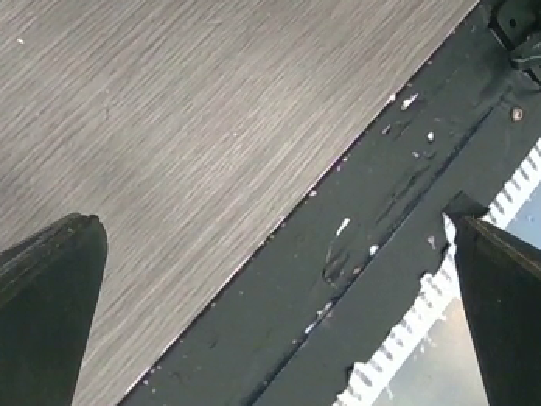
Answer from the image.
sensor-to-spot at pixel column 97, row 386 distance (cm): 34
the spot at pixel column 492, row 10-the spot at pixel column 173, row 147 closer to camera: spot at pixel column 173, row 147
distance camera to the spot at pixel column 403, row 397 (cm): 41
